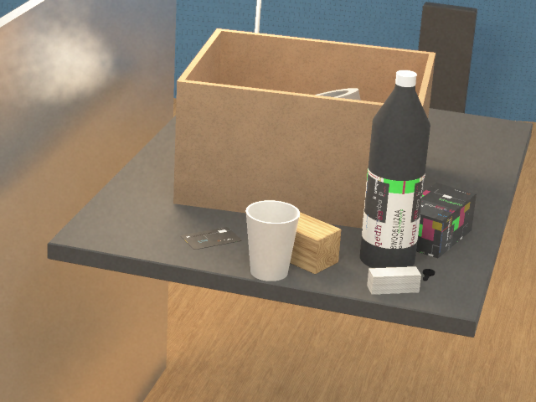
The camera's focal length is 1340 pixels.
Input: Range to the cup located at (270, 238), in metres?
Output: 2.01
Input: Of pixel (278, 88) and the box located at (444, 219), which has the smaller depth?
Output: box located at (444, 219)
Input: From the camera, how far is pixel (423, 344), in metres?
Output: 3.39
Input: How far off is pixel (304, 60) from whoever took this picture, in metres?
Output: 2.44
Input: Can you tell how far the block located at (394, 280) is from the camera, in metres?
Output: 2.02
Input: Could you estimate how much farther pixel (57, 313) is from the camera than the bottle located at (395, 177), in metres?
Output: 0.44
